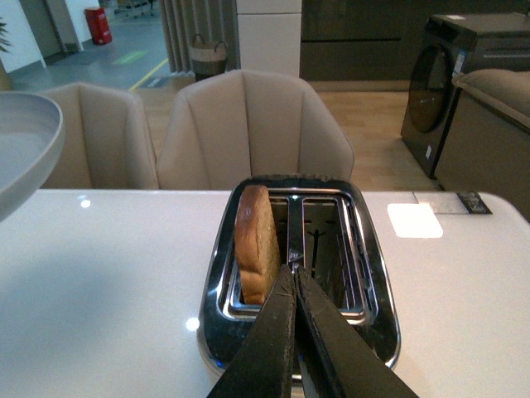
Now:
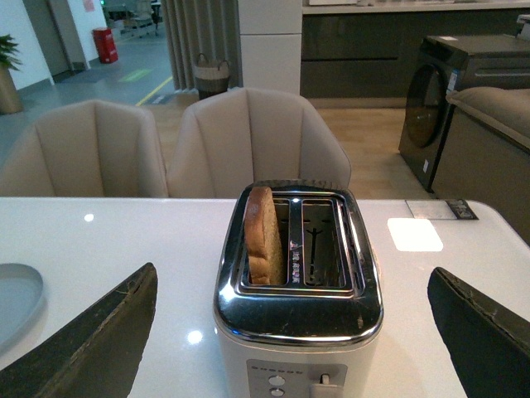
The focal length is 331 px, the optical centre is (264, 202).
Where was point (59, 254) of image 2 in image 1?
[38, 253]
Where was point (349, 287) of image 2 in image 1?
[360, 309]
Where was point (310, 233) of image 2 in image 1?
[311, 235]
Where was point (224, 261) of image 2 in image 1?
[210, 276]
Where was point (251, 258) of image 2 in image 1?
[243, 273]
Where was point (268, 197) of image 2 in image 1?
[264, 199]
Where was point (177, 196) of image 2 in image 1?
[168, 188]
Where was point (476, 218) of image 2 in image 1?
[490, 212]
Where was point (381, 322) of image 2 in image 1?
[398, 353]
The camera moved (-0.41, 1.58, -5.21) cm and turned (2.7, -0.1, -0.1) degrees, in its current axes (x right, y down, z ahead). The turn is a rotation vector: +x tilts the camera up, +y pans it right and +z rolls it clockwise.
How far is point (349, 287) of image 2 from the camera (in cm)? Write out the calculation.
Match in image 1: (360, 309)
Lens distortion: small
Without the rotation = (360, 309) rotated by (-2.7, 0.1, 0.1) degrees = (362, 327)
Disparity in y = 327 - 287 = 40 px
Pixels from centre = 327 - 202 = 125 px
Depth = (focal length * move down - pixels from centre * move ahead) / disparity = (331 * 1.58 - 125 * (-5.21)) / 40 = (522.98 - (-651.25)) / 40 = 1174.23 / 40 = 29.4 cm
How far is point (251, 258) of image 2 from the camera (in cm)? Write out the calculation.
Match in image 1: (243, 273)
Lens distortion: small
Without the rotation = (243, 273) rotated by (-2.7, 0.1, 0.1) degrees = (243, 289)
Disparity in y = 289 - 258 = 31 px
Pixels from centre = 289 - 202 = 87 px
Depth = (focal length * move down - pixels from centre * move ahead) / disparity = (331 * 1.58 - 87 * (-5.21)) / 31 = (522.98 - (-453.27)) / 31 = 976.25 / 31 = 31.5 cm
